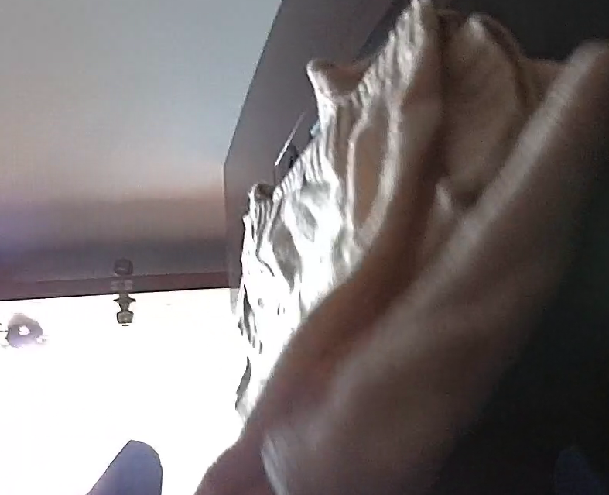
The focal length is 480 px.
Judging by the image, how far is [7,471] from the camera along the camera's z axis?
1.790 meters

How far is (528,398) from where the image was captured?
0.144 meters

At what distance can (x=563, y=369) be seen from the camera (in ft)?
0.425

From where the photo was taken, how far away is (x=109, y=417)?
76.12 inches

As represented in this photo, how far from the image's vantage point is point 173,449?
1.958 metres

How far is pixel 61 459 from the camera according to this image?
1.853m

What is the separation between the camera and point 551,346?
13.5cm

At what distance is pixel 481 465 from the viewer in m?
0.166

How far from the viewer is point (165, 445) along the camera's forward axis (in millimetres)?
1955
